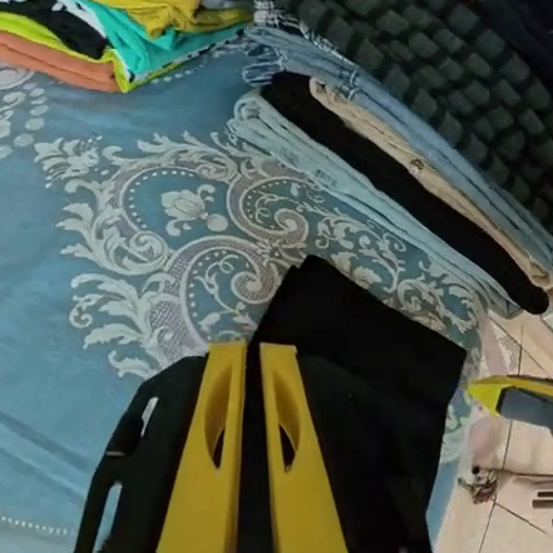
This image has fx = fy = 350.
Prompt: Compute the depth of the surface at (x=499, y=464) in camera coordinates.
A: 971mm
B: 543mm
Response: A

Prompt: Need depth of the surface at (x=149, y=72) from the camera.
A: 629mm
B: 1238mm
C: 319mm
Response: C

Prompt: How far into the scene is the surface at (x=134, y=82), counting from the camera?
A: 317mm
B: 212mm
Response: A

